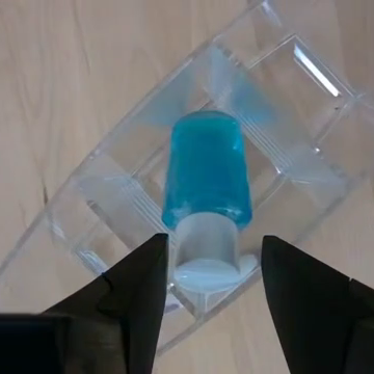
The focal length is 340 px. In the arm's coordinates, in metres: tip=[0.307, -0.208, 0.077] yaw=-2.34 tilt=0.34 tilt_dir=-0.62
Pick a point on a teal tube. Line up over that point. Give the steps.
Teal tube: pixel (205, 178)
Spot straight below the gripper: (214, 249)
Gap right in the picture ~ -0.002 m
Gap up in the picture ~ 0.023 m
Picture right, in the arm's axes = (cos(yaw), sin(yaw)) = (cos(-2.34), sin(-2.34)) = (-0.696, -0.718)
Picture up, in the arm's axes = (-sin(yaw), cos(yaw)) = (0.718, -0.696)
Move = gap right * picture right + gap up * picture up = -0.002 * (-0.696, -0.718) + 0.023 * (0.718, -0.696) = (0.018, -0.015) m
Target = tip + move = (0.307, -0.208) + (0.018, -0.015) = (0.325, -0.223) m
Distance to move = sqrt(0.018**2 + (-0.015)**2) = 0.023 m
Already lined up (within 0.02 m)? 0.023 >= 0.02, so no
